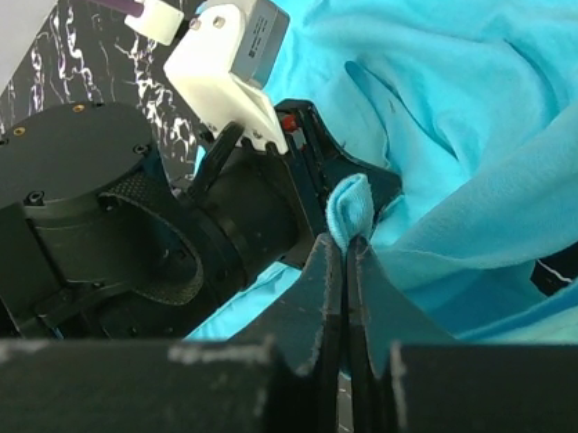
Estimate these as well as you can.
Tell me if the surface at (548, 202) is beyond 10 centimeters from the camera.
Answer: Yep.
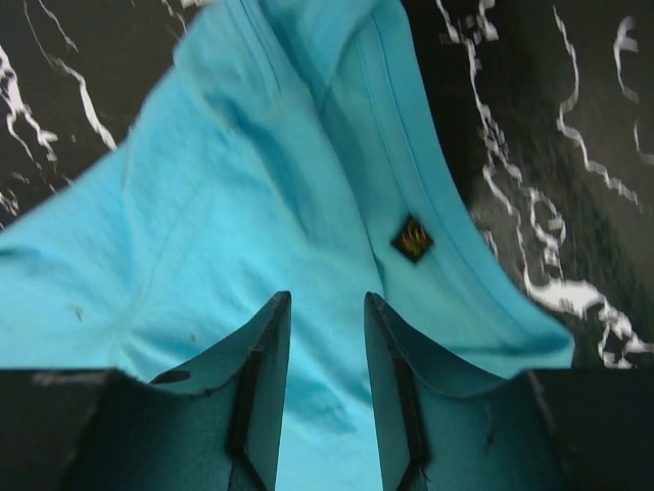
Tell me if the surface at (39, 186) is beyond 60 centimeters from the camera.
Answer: Nope.
